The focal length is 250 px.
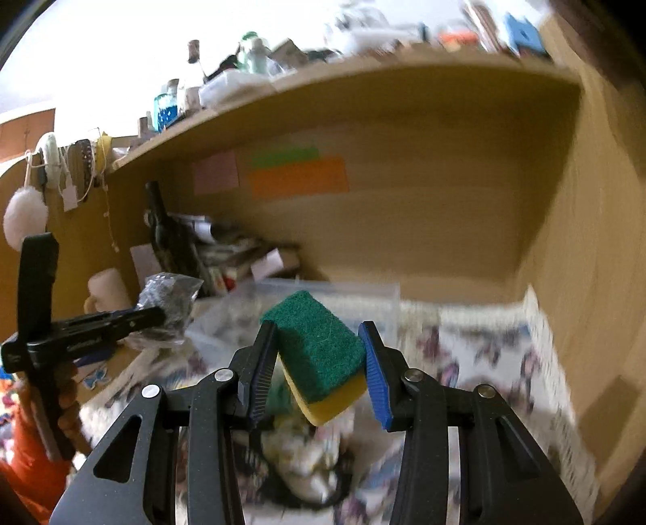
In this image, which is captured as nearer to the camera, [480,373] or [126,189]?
[480,373]

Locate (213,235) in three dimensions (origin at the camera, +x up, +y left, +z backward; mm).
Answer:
(58, 191, -422)

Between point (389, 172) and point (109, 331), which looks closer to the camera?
point (109, 331)

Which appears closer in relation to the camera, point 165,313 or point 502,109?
point 165,313

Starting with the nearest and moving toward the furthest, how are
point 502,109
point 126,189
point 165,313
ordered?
point 165,313 → point 502,109 → point 126,189

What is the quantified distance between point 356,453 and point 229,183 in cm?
52.6

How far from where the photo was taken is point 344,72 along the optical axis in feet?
0.537

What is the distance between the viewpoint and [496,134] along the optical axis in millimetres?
276

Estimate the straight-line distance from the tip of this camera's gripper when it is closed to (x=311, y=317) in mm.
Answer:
13

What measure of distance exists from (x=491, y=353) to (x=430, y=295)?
0.195 m

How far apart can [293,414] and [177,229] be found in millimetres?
371

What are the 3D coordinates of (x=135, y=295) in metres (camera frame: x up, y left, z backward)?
(-0.061, 0.405, -0.443)

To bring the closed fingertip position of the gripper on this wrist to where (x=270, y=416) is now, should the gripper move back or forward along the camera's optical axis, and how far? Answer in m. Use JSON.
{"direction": "forward", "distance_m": 0.072}

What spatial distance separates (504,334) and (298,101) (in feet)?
1.304

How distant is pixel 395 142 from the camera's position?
1.150 ft

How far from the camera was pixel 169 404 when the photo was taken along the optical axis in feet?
0.201

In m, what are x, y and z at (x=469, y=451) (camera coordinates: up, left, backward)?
(-0.055, -0.045, -0.048)

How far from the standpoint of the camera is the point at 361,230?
433 millimetres

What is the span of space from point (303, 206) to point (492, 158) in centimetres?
34.8

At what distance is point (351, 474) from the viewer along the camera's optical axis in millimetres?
160

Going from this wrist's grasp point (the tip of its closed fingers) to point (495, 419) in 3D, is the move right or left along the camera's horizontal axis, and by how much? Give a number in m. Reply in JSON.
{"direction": "right", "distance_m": 0.052}

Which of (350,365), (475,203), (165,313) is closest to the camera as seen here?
(350,365)

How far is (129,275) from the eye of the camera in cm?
43.2

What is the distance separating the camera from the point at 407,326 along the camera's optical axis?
342 millimetres

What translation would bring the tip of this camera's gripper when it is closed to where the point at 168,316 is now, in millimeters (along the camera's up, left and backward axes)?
(-11, 149, -81)

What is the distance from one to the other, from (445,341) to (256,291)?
31.0 cm

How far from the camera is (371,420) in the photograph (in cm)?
21.7
